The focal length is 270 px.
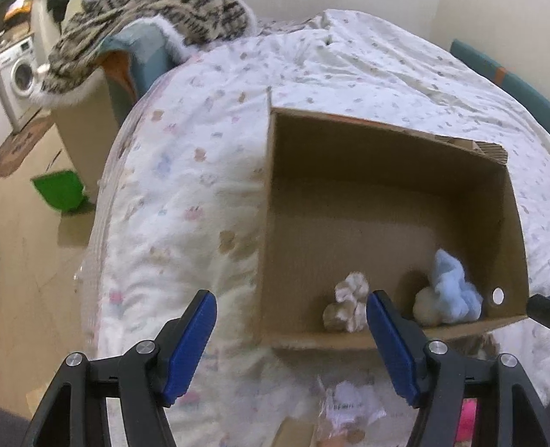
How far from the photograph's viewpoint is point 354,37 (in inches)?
38.72

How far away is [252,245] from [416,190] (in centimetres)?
22.2

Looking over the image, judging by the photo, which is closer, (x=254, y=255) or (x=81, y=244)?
(x=254, y=255)

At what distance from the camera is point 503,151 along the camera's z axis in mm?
234

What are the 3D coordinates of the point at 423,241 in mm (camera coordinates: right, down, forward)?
(184, 23, 293)

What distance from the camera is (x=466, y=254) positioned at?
28.9 cm

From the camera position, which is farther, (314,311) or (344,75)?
(344,75)

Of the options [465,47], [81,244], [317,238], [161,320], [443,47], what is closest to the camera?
[161,320]

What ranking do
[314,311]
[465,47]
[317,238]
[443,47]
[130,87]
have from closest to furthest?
[314,311]
[317,238]
[130,87]
[465,47]
[443,47]

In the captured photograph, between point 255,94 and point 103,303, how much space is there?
0.499 metres

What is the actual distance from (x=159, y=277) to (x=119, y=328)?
2.88 inches

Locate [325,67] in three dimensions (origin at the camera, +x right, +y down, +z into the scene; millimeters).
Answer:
(158, -504, 744)

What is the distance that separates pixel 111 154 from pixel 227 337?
1.162ft

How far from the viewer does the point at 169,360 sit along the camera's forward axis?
70mm

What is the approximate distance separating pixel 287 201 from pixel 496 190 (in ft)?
0.864

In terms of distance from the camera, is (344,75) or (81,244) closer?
(344,75)

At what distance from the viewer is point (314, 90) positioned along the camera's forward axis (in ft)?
2.023

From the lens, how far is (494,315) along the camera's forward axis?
0.223 metres

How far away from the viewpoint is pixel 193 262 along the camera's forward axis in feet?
0.926

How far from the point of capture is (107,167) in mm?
372

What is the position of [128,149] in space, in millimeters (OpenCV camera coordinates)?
(-226, -112, 352)

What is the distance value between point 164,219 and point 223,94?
29.3 centimetres

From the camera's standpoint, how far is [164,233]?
0.940 feet
